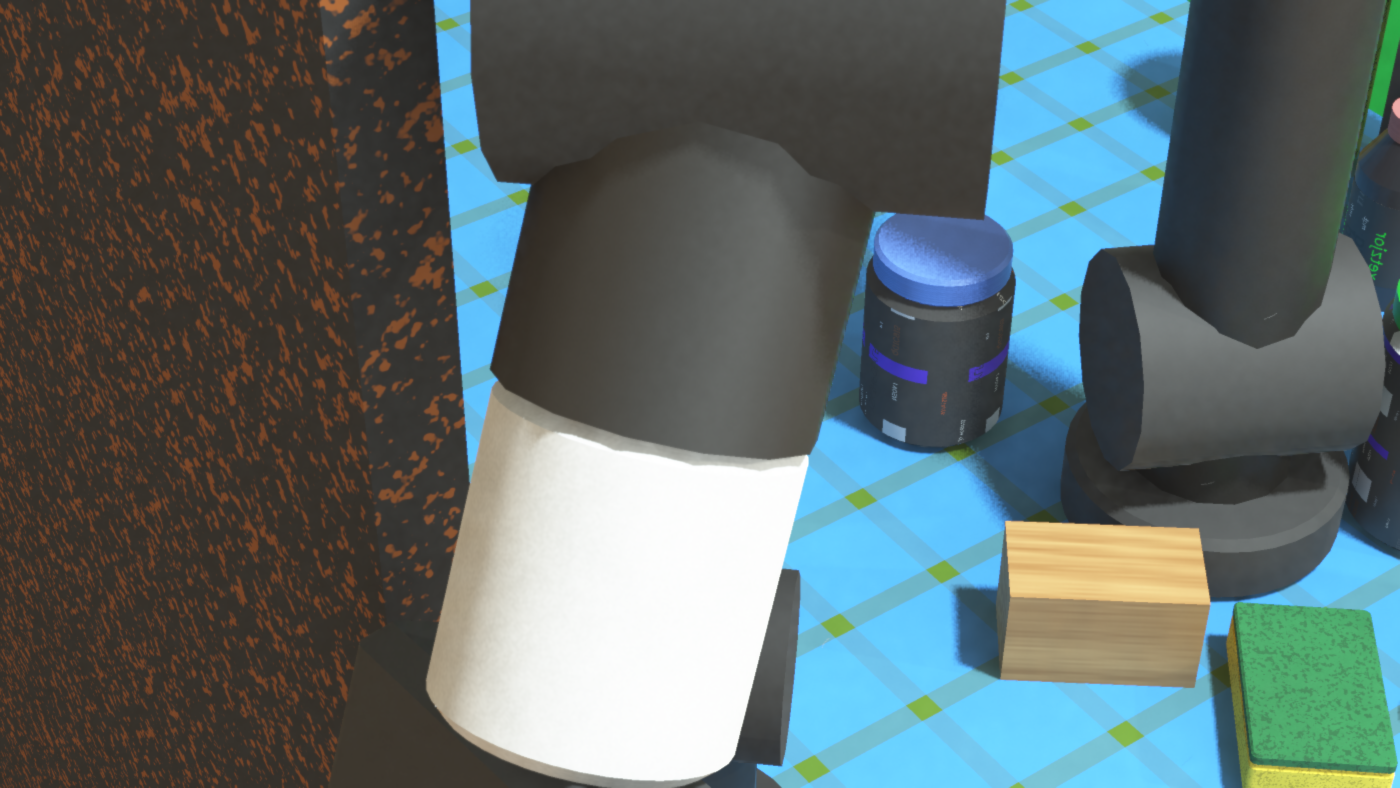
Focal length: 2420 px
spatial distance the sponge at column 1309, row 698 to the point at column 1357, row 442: 124mm
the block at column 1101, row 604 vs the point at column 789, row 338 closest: The point at column 789, row 338
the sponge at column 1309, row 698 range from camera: 992mm
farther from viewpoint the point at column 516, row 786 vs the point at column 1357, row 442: The point at column 1357, row 442
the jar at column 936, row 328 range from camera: 1099mm
